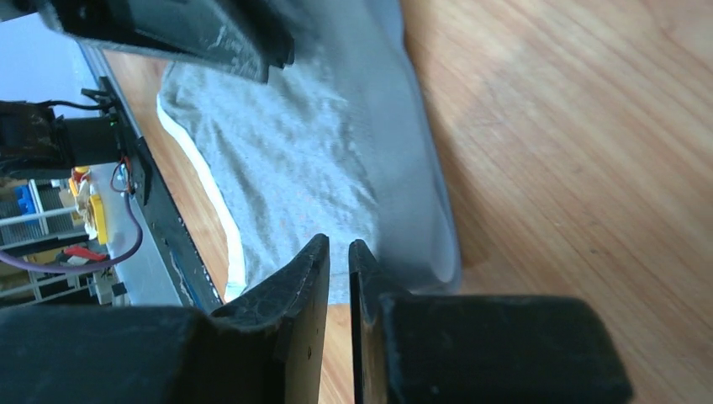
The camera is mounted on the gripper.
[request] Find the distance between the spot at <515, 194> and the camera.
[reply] Depth: 118 millimeters.
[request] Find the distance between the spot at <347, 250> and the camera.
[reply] Depth: 180 millimeters.
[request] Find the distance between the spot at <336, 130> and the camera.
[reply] Depth: 165 millimeters.
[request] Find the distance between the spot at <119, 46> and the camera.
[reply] Depth: 142 millimeters.
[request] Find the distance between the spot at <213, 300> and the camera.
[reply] Depth: 375 millimeters.
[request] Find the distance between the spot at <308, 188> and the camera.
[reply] Depth: 191 millimeters.
